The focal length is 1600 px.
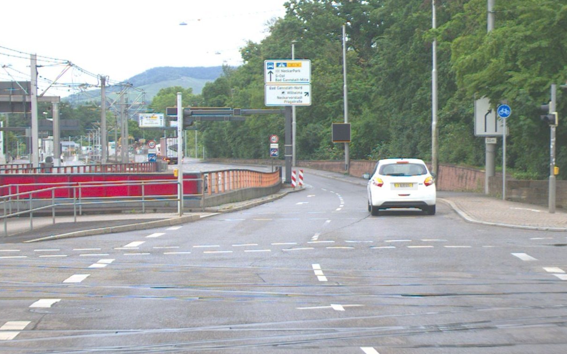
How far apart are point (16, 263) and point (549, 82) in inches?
1285

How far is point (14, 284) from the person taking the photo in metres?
20.8

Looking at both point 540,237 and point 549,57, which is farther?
point 549,57

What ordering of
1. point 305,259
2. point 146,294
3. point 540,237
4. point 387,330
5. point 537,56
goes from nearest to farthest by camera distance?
point 387,330 < point 146,294 < point 305,259 < point 540,237 < point 537,56

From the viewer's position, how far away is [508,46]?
185 feet

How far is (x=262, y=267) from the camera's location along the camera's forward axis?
2356cm

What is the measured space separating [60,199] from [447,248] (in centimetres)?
2116

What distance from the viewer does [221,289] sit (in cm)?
1995

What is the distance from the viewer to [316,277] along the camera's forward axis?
2180 centimetres

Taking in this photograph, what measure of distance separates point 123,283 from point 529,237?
10.6m

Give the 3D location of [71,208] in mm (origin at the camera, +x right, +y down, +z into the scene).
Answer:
(-5336, 793, 40218)

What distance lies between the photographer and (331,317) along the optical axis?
16.9 metres

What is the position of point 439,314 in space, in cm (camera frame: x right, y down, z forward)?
(169, 148, 1720)

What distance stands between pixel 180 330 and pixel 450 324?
2763 millimetres

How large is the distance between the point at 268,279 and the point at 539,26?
35.6 m

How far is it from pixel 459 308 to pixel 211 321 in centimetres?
311

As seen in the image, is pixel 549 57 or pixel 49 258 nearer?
pixel 49 258

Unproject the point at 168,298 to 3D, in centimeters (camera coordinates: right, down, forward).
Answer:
(-136, 144, 1895)

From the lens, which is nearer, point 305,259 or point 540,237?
point 305,259

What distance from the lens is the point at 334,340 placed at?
48.9 feet

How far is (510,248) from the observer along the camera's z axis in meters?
27.0

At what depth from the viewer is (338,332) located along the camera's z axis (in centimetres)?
1567

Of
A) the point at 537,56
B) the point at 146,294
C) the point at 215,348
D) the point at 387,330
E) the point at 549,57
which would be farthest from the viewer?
the point at 549,57
